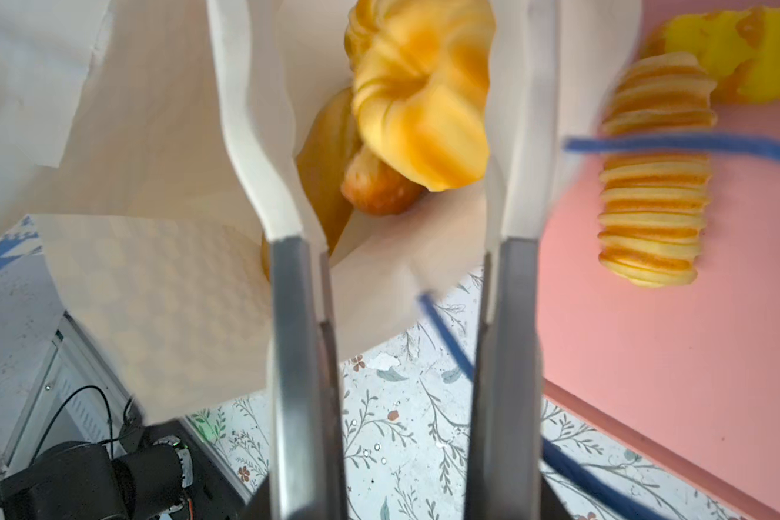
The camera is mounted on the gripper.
If a tag for the gripper must sit beside it facing the striped yellow pastry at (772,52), should it go on the gripper's left or right side?
right

Compared with panning left, does panning the camera right carry less or more chance of the striped yellow pastry blocking the middle of the view?
more

Which side edge of the image, right or left, would the pink tray at (705,371) reach if pushed sideways along the longest route out?
left

